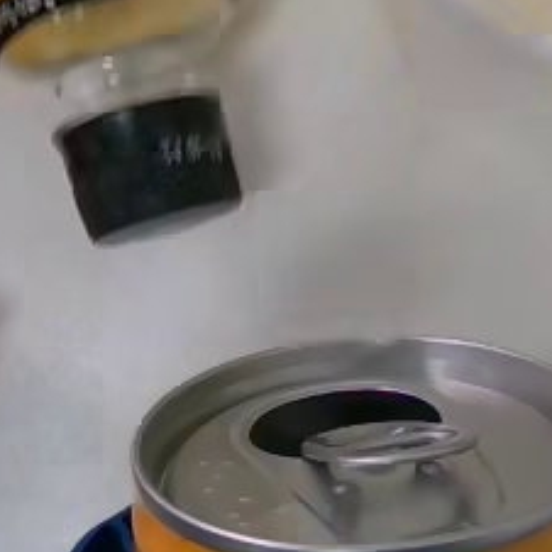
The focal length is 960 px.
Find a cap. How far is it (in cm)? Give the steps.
Location: (157, 167)
Edge pixels: (74, 188), (227, 146)
Span in pixels = sqrt((227 - 74)^2 + (188 - 146)^2) = 159 px
Real span: about 3.0 cm
Depth = focal length * real span / span in pixels = 960 * 3.0 / 159 = 18.1 cm
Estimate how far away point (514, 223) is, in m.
0.226
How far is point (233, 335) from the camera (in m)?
0.217
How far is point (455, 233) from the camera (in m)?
0.225
